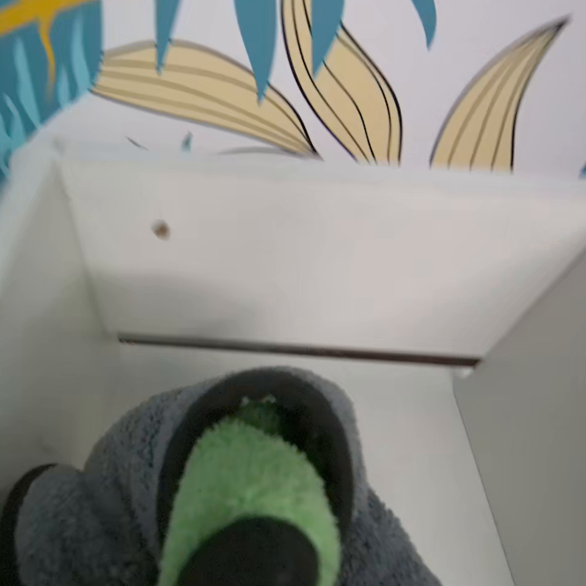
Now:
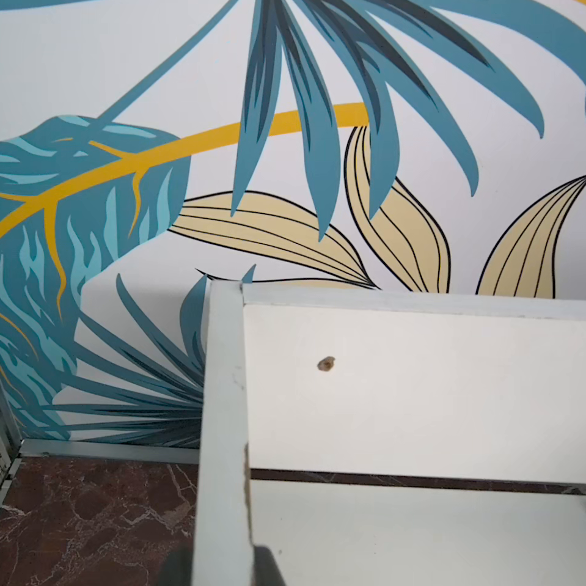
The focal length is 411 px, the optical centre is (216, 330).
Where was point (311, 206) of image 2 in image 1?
[247, 61]
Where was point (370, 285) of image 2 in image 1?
[313, 157]
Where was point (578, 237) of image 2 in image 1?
[544, 99]
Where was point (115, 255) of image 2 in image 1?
[37, 122]
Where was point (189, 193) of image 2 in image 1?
[106, 45]
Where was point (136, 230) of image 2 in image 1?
[54, 91]
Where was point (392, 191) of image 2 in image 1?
[337, 41]
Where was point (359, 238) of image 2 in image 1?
[302, 101]
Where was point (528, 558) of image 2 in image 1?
[383, 422]
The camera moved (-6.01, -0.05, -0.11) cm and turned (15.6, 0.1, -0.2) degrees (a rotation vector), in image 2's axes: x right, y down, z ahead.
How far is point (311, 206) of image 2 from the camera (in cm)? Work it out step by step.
Match in image 1: (247, 61)
Lens distortion: small, but non-square pixels can throw off triangulation
Depth by eye ~ 36.2 cm
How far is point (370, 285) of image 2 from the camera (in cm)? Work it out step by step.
Match in image 1: (313, 157)
Lens distortion: small, but non-square pixels can throw off triangulation
Depth by eye ~ 40.4 cm
